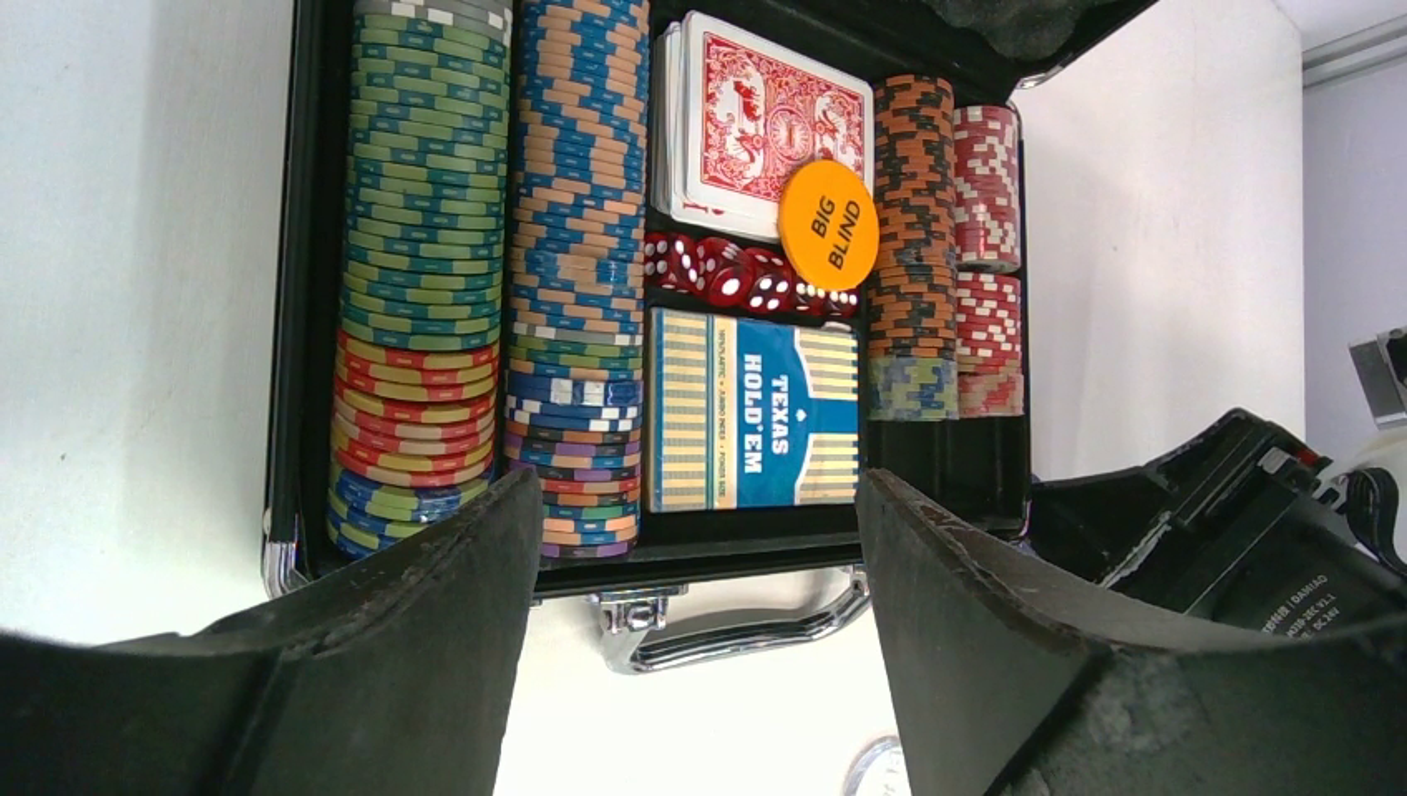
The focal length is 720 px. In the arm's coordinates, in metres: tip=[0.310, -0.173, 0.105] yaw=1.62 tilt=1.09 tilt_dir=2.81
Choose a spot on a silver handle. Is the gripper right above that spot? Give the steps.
Silver handle: pixel (632, 612)
Going straight down, the gripper lands at: (588, 481)
Error right in the picture ~ 0.023 m
Error up in the picture ~ -0.040 m
Picture right, in the arm's axes = (cos(yaw), sin(yaw)) = (cos(1.62), sin(1.62)) = (-0.049, 0.999)
Picture up, in the arm's axes = (-sin(yaw), cos(yaw)) = (-0.999, -0.049)
Move = error right * picture right + error up * picture up = 0.023 * (-0.049, 0.999) + (-0.040) * (-0.999, -0.049) = (0.039, 0.025) m
New position = tip + move = (0.310, -0.173) + (0.039, 0.025) = (0.349, -0.148) m
Length of the move = sqrt(0.039**2 + 0.025**2) = 0.046 m
Lined up (within 0.02 m)? 0.046 >= 0.02, so no
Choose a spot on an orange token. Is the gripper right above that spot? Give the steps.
Orange token: pixel (828, 206)
Going straight down, the gripper lands at: (588, 481)
Error right in the picture ~ 0.102 m
Error up in the picture ~ 0.100 m
Picture right, in the arm's axes = (cos(yaw), sin(yaw)) = (cos(1.62), sin(1.62)) = (-0.049, 0.999)
Picture up, in the arm's axes = (-sin(yaw), cos(yaw)) = (-0.999, -0.049)
Move = error right * picture right + error up * picture up = 0.102 * (-0.049, 0.999) + 0.100 * (-0.999, -0.049) = (-0.105, 0.097) m
New position = tip + move = (0.310, -0.173) + (-0.105, 0.097) = (0.205, -0.076) m
Length of the move = sqrt((-0.105)**2 + 0.097**2) = 0.143 m
Lined up (within 0.02 m)? 0.143 >= 0.02, so no
